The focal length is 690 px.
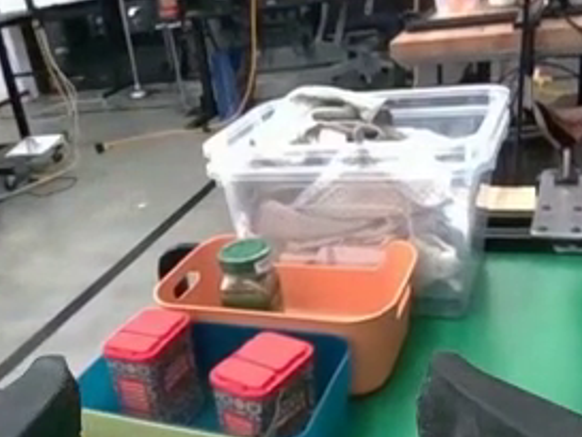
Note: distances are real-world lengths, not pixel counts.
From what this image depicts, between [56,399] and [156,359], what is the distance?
426mm

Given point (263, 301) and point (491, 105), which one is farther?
point (491, 105)

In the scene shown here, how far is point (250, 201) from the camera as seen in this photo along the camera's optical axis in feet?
2.129

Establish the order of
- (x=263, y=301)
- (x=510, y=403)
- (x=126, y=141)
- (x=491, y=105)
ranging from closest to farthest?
(x=510, y=403) → (x=263, y=301) → (x=491, y=105) → (x=126, y=141)

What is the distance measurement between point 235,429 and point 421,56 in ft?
5.793

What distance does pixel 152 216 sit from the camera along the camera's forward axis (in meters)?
3.351

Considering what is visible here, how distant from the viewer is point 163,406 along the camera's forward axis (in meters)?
0.506

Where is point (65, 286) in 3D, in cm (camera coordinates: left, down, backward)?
(92.4, 27.6, -270.8)

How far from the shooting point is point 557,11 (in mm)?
2027

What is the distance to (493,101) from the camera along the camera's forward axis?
0.682m

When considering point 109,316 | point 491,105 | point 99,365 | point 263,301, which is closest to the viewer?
point 99,365

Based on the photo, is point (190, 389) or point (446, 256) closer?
point (190, 389)

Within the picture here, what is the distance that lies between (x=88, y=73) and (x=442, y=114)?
5043 mm

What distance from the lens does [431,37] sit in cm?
206.6

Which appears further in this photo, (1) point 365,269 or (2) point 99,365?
(1) point 365,269

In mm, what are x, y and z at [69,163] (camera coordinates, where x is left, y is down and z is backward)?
(1452, -365, -4385)

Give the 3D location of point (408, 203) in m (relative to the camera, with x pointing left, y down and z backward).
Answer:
(-0.095, -0.011, -0.608)

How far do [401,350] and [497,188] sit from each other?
36.1cm

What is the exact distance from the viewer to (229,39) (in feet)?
14.468

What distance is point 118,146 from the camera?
4625 mm

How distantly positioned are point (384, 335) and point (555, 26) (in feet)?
5.406

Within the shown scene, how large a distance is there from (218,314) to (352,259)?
0.520 feet

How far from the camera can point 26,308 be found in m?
2.582
